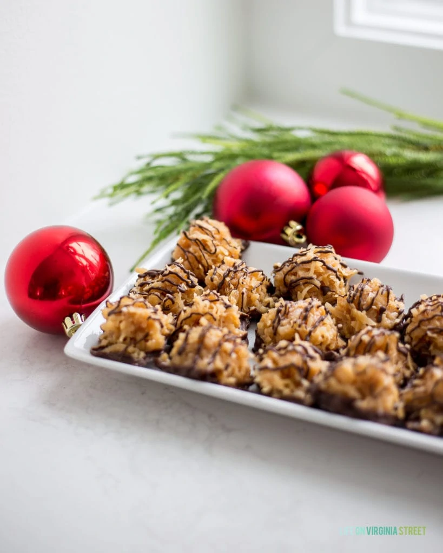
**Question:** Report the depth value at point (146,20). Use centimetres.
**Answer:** 73.2 centimetres.

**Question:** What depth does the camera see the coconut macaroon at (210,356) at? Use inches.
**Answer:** 19.3 inches.

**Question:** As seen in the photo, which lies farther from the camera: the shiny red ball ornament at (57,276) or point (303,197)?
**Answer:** Point (303,197).

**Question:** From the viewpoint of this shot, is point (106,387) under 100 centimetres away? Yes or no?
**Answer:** Yes.

